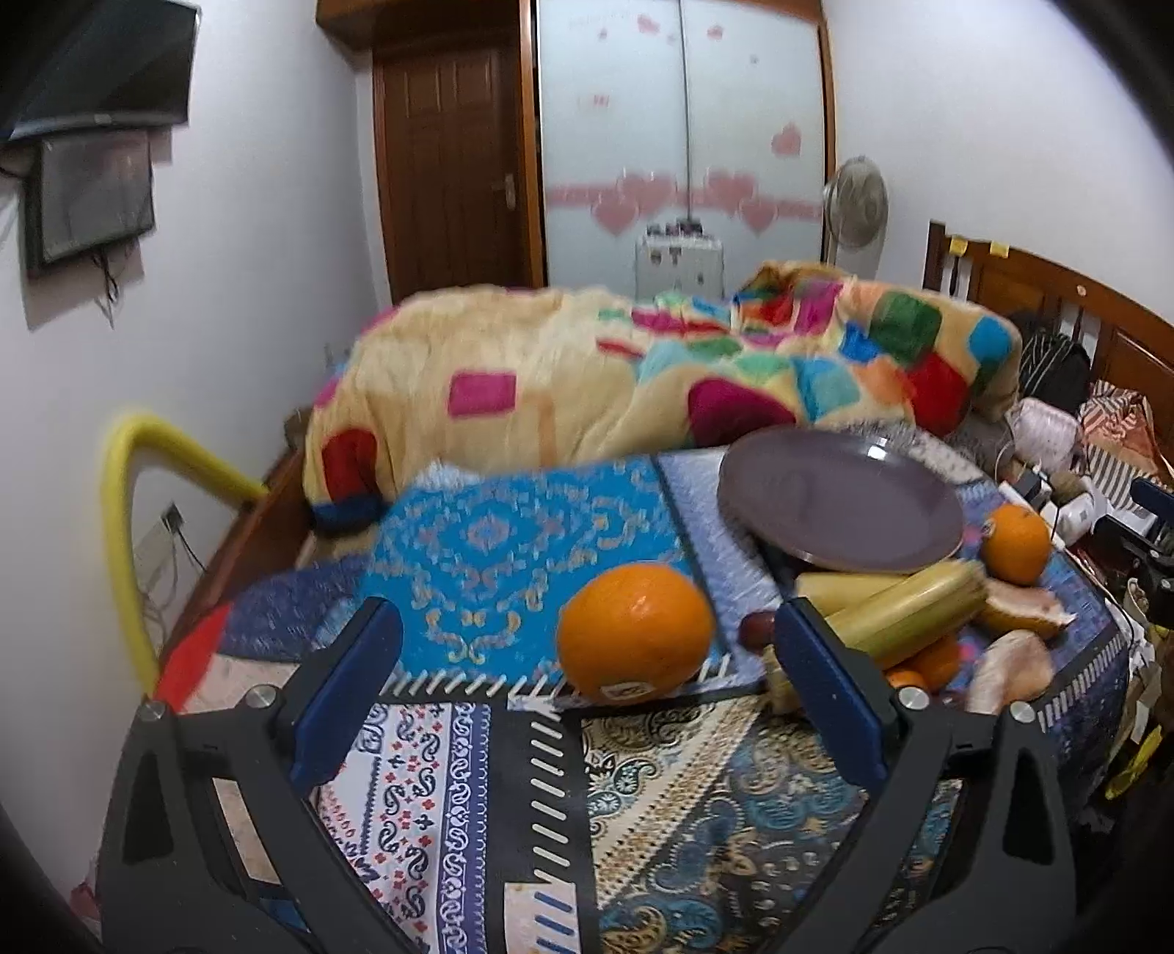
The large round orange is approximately 7 cm in width.
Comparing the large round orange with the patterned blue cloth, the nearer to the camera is the large round orange.
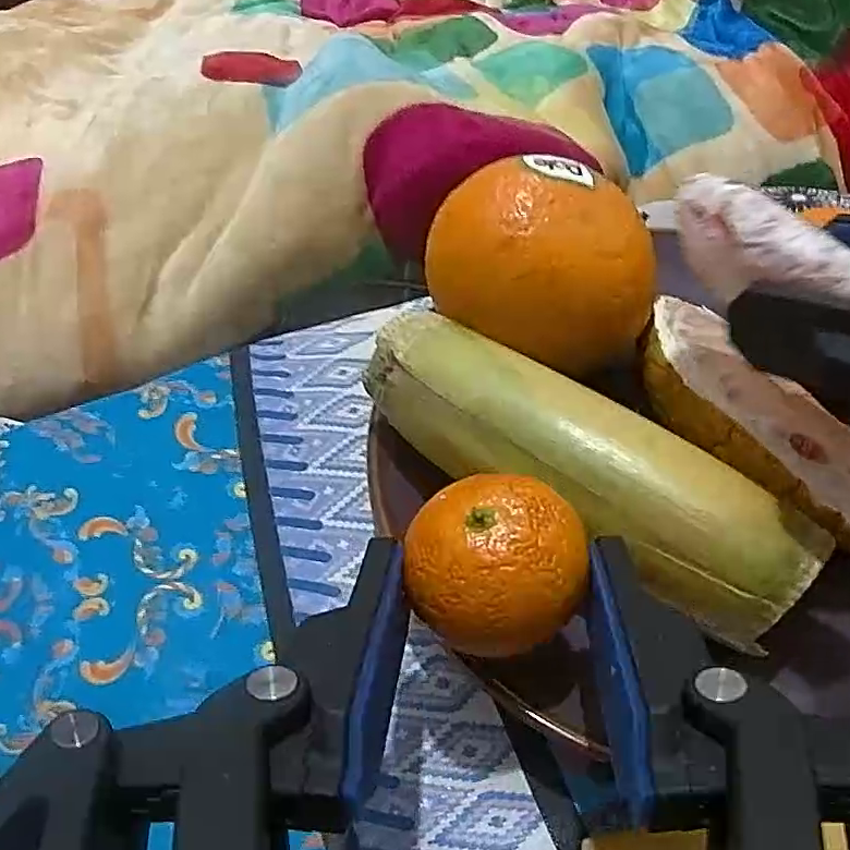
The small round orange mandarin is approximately 3 cm in width.
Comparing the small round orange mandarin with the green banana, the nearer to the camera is the small round orange mandarin.
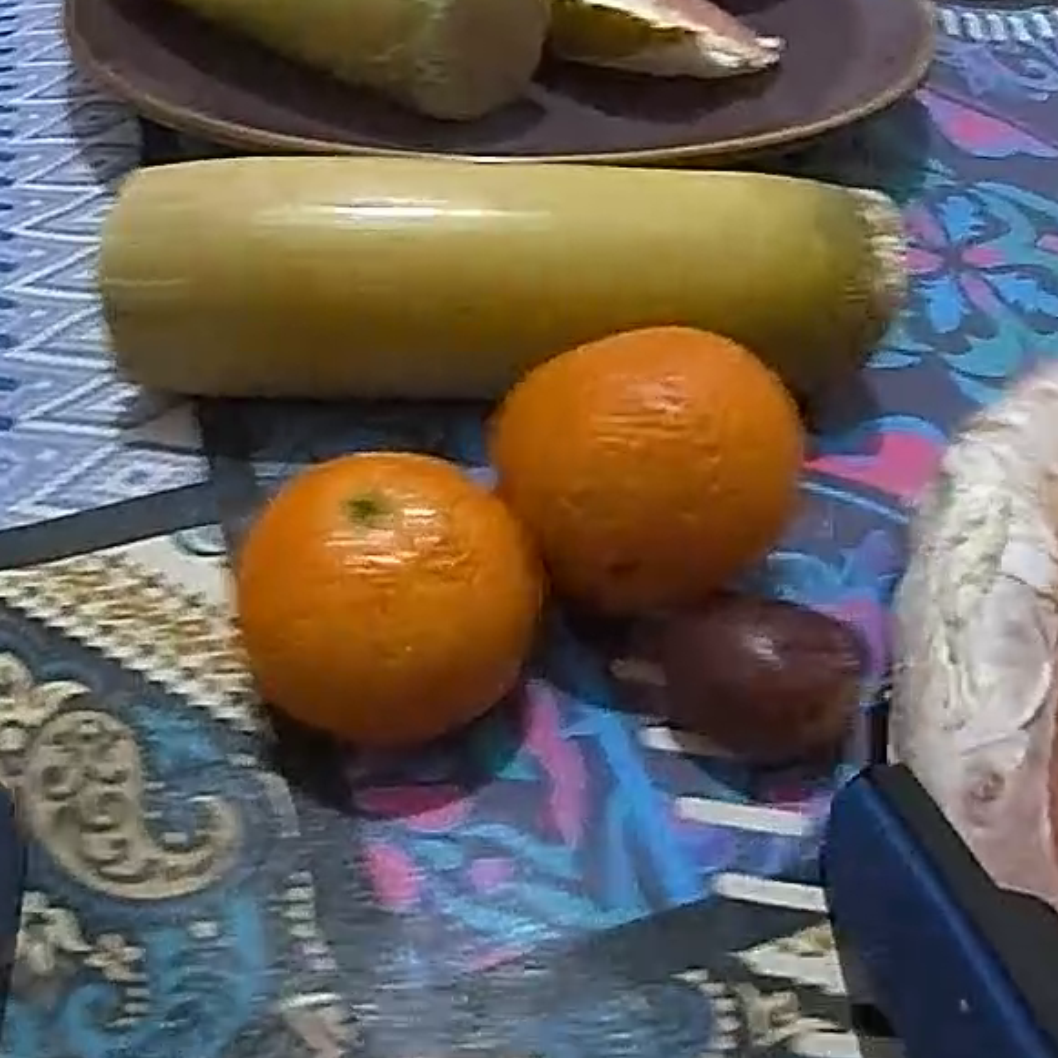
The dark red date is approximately 2 cm in width.
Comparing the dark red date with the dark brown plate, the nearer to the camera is the dark red date.
